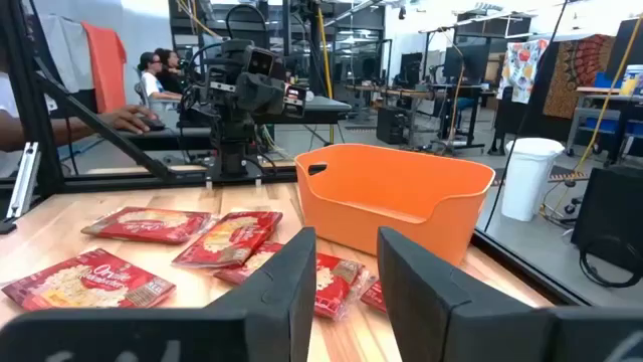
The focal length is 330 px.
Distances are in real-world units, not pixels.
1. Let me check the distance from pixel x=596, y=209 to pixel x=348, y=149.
227.4 centimetres
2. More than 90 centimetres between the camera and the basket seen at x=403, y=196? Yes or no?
No
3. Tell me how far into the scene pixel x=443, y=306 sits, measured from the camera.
6.1 centimetres
